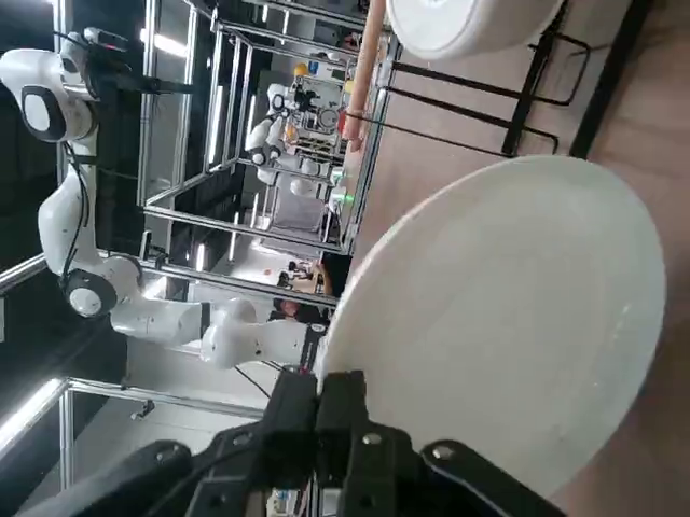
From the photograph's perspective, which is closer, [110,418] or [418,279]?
[418,279]

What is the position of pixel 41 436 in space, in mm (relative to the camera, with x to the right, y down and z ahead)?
(-2855, 1620, 3847)

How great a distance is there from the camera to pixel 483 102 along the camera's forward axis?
0.553m

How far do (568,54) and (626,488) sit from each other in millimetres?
332

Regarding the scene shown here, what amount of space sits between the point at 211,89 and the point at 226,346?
492.4cm

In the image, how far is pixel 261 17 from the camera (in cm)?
513.7

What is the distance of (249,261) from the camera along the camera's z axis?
6.724 m

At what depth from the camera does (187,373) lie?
17.128 ft

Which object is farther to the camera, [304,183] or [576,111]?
[304,183]

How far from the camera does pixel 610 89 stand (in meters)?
0.293

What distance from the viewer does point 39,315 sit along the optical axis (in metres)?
3.644

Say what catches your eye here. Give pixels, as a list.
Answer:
- white plate (508,322)

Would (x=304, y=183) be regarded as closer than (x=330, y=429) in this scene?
No

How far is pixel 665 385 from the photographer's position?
20.7 cm

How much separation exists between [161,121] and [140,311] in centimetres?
410.4

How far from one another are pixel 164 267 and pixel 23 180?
2482 millimetres

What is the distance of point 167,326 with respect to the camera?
1029 millimetres

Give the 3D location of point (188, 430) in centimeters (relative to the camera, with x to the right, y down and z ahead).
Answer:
(-191.4, 200.2, 495.1)
